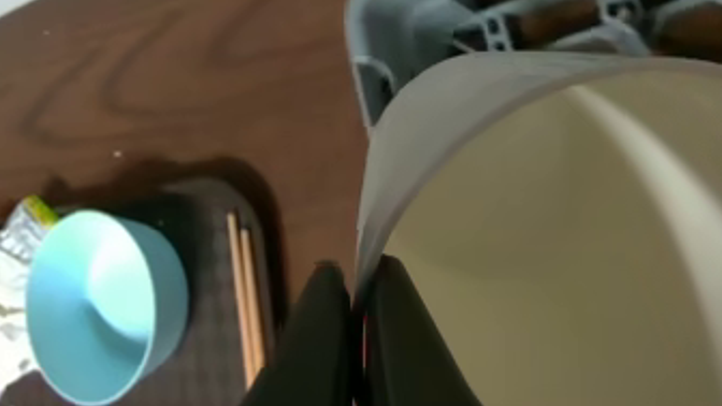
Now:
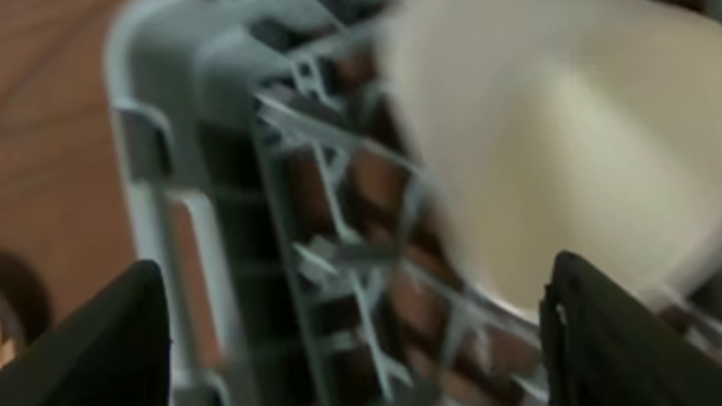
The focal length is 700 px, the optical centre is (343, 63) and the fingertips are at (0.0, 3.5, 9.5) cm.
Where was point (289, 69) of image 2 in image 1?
[478, 24]
